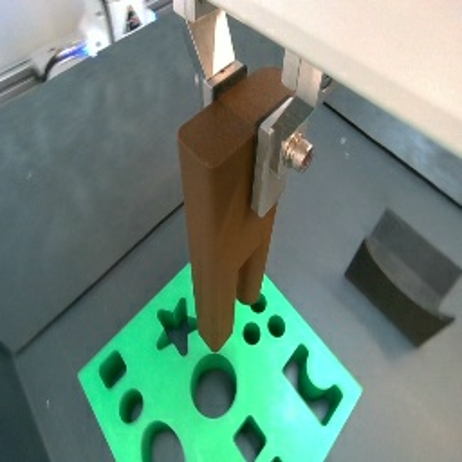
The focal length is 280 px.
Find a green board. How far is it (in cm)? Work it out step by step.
Location: (148, 358)
Edges: (89, 363), (340, 363)
Size in pixels = 340 - 89 = 251 px
Actual size ≈ 28.8 cm
Distance = focal length · actual size / size in pixels = 280 · 28.8 / 251 = 32.1 cm
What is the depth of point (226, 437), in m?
0.291
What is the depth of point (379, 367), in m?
0.368
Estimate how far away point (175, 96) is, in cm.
45.8
